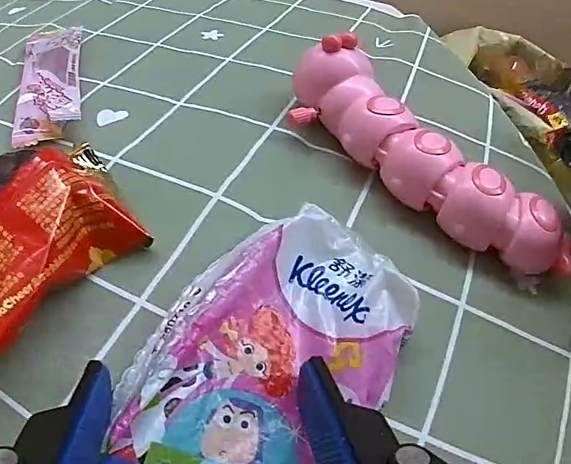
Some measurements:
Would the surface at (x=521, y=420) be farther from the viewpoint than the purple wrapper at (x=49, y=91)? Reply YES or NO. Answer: NO
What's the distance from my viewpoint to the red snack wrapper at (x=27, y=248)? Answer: ~0.120 metres
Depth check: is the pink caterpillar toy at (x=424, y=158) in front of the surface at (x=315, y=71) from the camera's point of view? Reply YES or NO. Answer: YES
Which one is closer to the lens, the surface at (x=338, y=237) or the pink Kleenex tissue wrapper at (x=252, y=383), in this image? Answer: the pink Kleenex tissue wrapper at (x=252, y=383)
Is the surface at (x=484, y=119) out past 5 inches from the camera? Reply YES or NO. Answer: YES
